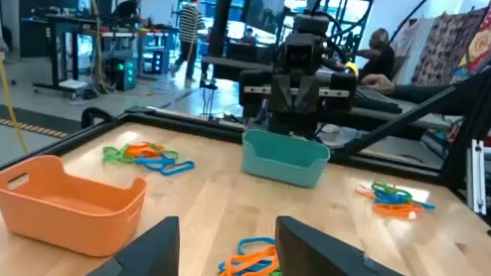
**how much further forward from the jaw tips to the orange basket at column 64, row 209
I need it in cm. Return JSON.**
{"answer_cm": 17.9}

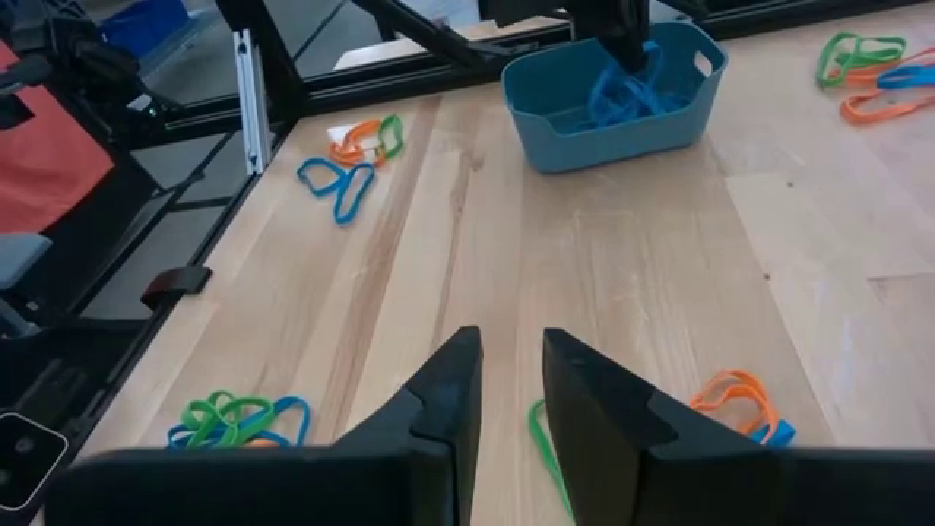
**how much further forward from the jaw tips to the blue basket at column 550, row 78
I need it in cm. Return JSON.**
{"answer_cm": 33.6}

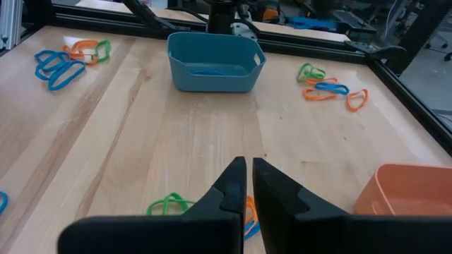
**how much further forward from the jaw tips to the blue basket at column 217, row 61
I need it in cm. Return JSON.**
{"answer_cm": 35.2}

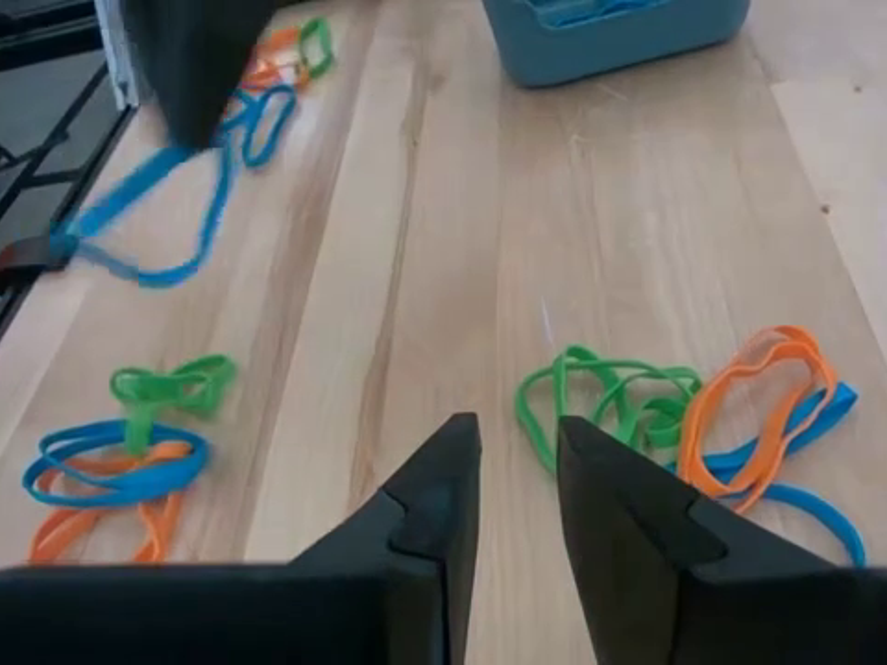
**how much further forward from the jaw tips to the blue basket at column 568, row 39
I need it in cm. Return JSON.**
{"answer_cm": 25.2}

